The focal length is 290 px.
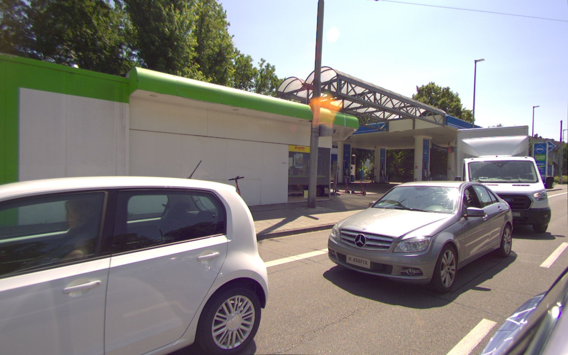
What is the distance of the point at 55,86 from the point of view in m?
7.15

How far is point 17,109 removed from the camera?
672 centimetres

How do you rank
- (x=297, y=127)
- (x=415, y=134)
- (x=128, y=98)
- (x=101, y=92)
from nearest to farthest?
(x=101, y=92)
(x=128, y=98)
(x=297, y=127)
(x=415, y=134)

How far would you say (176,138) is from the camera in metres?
9.30

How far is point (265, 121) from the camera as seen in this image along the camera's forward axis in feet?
37.7

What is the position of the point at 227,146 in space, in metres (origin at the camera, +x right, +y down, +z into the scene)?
(-1.87, -0.94, 10.50)

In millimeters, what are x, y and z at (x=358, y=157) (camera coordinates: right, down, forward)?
(13625, -2846, 51231)

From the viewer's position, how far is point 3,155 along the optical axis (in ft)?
21.6

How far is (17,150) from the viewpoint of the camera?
6.74 meters

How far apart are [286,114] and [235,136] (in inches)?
79.3

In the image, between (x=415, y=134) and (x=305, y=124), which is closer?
(x=305, y=124)

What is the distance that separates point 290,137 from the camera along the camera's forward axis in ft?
40.4

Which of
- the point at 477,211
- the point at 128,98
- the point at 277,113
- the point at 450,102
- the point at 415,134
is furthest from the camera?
the point at 450,102

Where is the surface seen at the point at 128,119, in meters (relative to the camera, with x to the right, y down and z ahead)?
(-4.29, -1.50, 8.32)

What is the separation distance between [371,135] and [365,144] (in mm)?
9833

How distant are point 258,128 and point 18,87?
6.90 metres

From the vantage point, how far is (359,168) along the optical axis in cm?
5345

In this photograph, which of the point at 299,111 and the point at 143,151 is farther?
the point at 299,111

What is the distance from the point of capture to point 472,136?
11.0 m

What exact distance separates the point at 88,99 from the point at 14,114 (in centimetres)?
152

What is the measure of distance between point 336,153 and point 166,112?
33601mm

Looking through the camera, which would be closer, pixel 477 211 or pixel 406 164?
pixel 477 211

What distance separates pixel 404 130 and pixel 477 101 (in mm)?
5948
